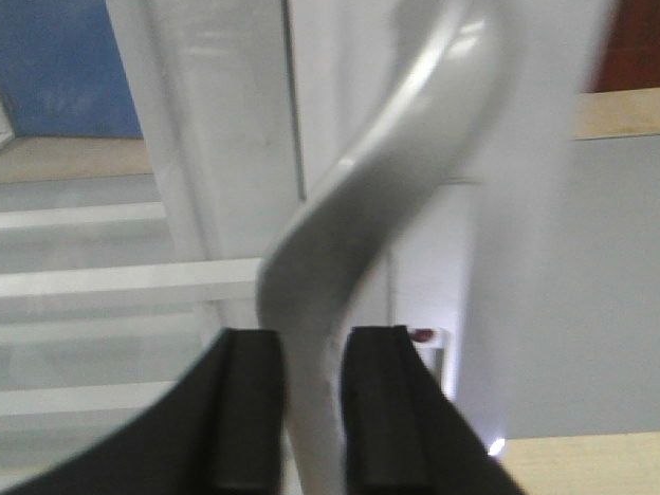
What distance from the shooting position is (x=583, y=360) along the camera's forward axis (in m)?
1.406

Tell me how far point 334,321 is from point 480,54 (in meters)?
0.071

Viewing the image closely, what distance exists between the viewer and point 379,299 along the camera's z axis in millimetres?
251

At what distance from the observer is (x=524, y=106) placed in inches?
7.89

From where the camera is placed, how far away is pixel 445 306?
0.252m

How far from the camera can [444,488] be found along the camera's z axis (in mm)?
66

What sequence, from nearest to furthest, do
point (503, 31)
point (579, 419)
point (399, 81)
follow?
1. point (399, 81)
2. point (503, 31)
3. point (579, 419)

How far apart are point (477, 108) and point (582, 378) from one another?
1426 millimetres

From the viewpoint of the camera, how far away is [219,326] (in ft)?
0.833

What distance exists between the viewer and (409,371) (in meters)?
0.090

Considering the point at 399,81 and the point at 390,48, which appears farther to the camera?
the point at 390,48

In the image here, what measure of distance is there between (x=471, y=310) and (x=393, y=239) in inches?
5.74

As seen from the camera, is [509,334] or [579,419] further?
[579,419]

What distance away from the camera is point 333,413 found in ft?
0.553

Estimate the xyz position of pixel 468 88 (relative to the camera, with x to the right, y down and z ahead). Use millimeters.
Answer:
(29, -34, 111)

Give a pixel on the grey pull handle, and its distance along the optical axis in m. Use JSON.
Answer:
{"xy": [383, 198], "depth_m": 0.115}

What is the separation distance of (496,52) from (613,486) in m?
1.209

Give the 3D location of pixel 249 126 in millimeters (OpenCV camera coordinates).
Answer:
(-37, -55, 234)
